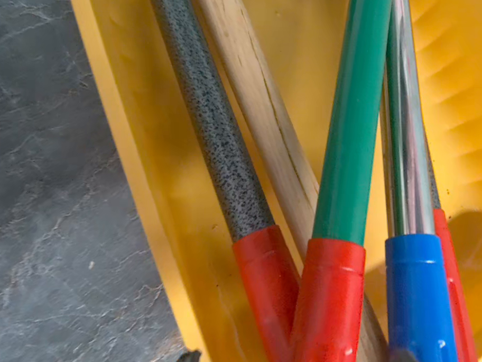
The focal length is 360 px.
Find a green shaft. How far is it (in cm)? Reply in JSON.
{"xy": [343, 200], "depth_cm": 14.4}
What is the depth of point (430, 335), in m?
0.142
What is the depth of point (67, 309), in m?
0.202
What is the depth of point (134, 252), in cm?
21.7
